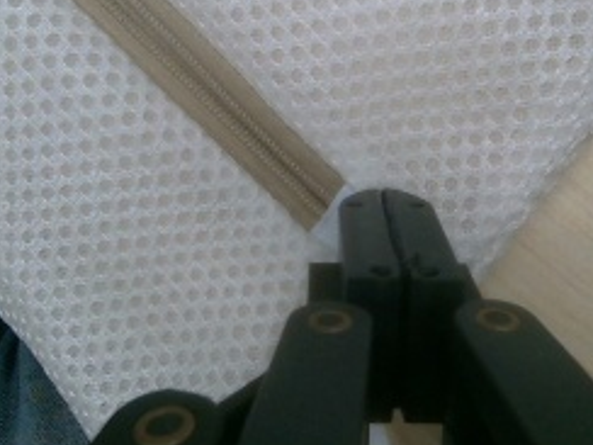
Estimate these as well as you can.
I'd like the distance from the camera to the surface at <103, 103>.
The depth is 12 cm.
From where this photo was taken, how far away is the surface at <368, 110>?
About 11 cm from the camera.
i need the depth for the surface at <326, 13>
Maybe 11 cm.
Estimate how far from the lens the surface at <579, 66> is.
It's roughly 10 cm from the lens.
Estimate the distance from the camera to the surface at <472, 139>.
The surface at <472, 139> sits about 11 cm away.
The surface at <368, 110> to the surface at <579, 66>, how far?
4 cm or so.
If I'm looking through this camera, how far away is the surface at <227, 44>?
Around 12 cm.
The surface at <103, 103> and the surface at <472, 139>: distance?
I get 8 cm.
